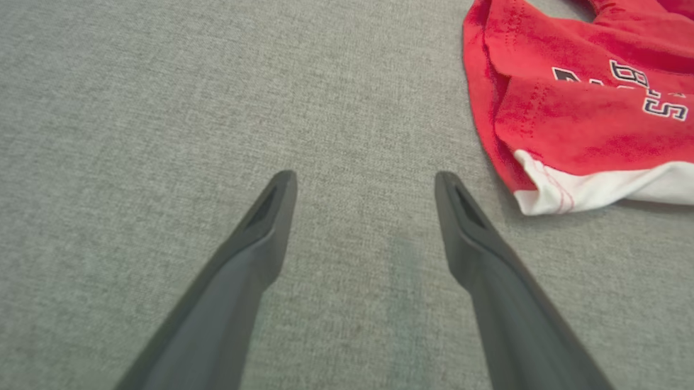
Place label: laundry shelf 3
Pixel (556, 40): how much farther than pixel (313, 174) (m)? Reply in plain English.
by 0.050 meters
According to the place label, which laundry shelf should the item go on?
It should go on laundry shelf 3.
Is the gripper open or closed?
The gripper is open.
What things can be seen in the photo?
A red piece of clothing with white trim and lettering, a grey fabric surface, and two dark gripper fingers.
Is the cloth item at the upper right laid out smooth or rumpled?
Rumpled and partly folded
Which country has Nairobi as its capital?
Kenya
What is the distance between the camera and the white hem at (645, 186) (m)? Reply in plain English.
About 0.144 meters from the camera.
